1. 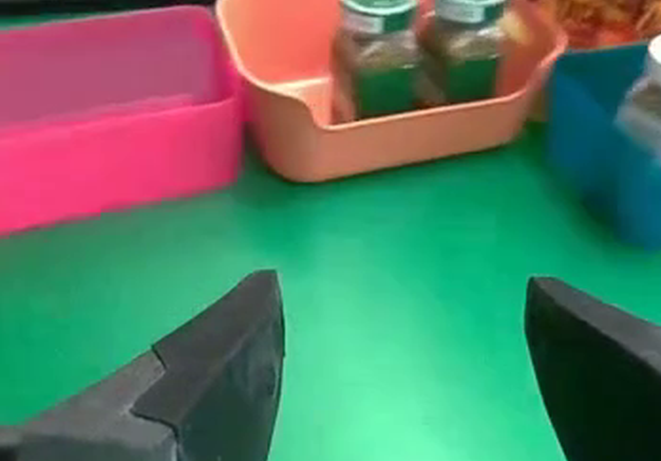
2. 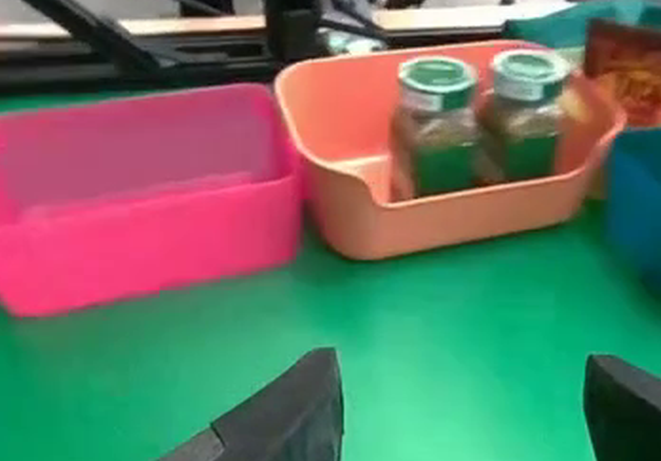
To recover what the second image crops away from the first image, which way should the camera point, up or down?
down

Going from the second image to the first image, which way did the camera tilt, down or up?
down

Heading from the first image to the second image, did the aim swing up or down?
up

